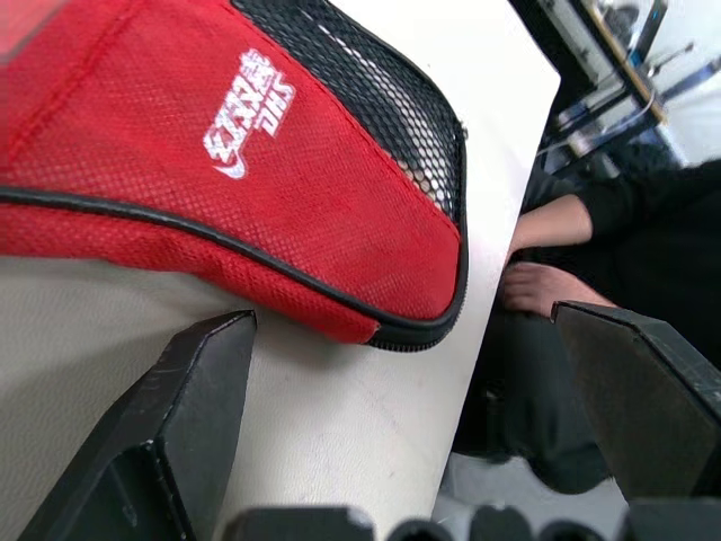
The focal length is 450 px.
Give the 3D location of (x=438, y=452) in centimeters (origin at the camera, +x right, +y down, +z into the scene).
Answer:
(2.4, 5.6, 13.6)

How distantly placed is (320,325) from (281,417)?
24mm

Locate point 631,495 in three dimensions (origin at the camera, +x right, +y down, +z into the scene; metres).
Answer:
(0.047, 0.039, 0.076)

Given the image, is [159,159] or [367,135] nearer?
[159,159]

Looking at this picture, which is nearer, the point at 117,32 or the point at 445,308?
the point at 117,32

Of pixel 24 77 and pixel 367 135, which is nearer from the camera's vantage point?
pixel 24 77

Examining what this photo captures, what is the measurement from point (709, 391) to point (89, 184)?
100 mm

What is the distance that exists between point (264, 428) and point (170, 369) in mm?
38

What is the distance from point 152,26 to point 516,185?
0.690ft

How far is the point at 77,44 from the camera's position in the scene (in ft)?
0.27

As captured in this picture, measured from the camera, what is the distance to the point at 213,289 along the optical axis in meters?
0.10

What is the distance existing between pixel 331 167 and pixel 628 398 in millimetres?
84

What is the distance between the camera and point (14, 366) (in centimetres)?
7.8

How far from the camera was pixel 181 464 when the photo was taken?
62 mm

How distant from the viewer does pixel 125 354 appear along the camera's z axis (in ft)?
0.29

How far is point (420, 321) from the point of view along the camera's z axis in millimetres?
120

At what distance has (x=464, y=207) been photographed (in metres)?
0.16

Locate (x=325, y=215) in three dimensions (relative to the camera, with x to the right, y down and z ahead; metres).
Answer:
(-0.009, -0.014, 0.109)

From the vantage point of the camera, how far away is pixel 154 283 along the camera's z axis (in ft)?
0.32

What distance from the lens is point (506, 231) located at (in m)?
0.22
